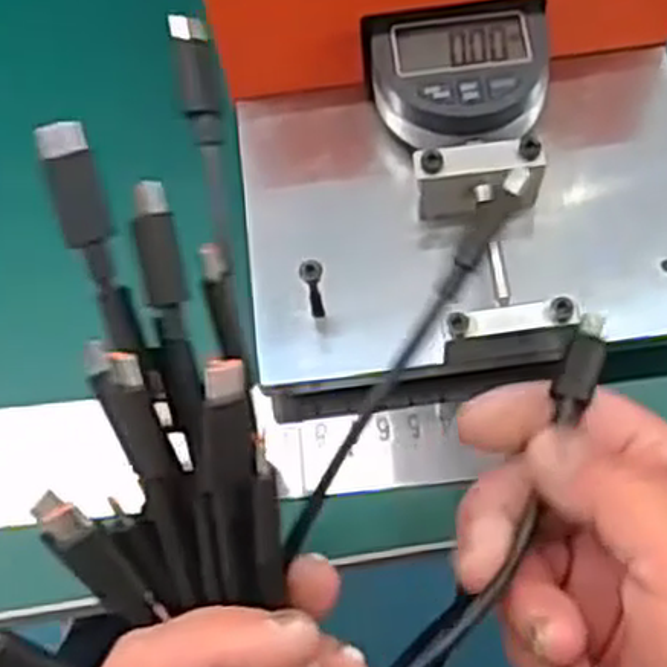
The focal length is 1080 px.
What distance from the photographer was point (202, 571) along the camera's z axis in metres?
0.24

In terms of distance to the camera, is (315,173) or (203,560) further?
(315,173)

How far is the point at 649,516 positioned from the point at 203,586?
0.10 m

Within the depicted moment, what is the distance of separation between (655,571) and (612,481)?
23 millimetres

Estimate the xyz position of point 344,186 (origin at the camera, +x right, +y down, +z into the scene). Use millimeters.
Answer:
(4, -48, 351)

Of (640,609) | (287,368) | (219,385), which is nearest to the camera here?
(219,385)

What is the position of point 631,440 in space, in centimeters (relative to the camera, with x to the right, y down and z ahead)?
(7.7, 2.7, 27.9)

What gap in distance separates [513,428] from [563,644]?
0.06m

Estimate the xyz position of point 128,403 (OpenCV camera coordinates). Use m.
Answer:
(-0.044, 0.015, 0.237)

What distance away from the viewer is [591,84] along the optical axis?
358mm

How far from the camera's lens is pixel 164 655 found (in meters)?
0.23

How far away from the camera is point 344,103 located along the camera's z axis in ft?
1.18

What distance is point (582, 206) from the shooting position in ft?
1.13

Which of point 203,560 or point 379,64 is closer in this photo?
point 203,560

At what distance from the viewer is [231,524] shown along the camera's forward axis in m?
0.24

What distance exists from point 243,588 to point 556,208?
0.17 metres

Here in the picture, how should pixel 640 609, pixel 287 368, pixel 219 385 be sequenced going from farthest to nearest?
pixel 287 368 > pixel 640 609 > pixel 219 385

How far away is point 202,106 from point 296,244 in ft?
0.28

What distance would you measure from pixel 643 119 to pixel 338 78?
0.337 ft

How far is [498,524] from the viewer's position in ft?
0.89

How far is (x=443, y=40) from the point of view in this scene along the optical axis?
332 millimetres

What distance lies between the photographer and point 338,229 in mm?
344
